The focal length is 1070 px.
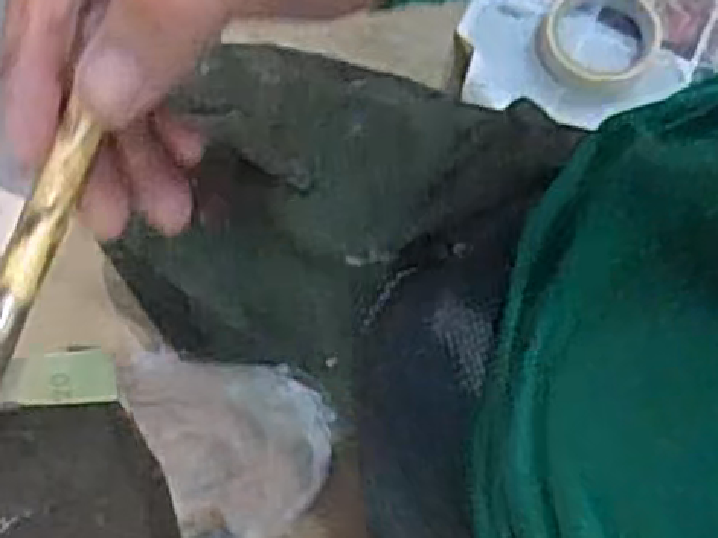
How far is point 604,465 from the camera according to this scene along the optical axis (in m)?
0.437

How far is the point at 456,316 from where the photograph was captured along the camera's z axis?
0.528m

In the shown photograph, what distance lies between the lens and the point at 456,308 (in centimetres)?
53.0

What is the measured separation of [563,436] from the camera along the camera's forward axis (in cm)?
45.5

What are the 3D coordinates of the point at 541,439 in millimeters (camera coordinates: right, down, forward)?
(78, 75, 468)

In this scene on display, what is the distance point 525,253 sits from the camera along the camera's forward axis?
49.9 centimetres

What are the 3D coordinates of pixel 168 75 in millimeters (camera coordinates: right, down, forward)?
(-43, -43, 242)

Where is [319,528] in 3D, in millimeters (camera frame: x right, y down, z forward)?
(-30, 193, 780)

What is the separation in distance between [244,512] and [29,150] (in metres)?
0.557

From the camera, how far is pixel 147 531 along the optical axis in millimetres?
313

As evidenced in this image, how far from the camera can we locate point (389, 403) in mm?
553

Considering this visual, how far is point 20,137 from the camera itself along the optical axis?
24.9cm

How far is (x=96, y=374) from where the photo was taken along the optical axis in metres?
0.307
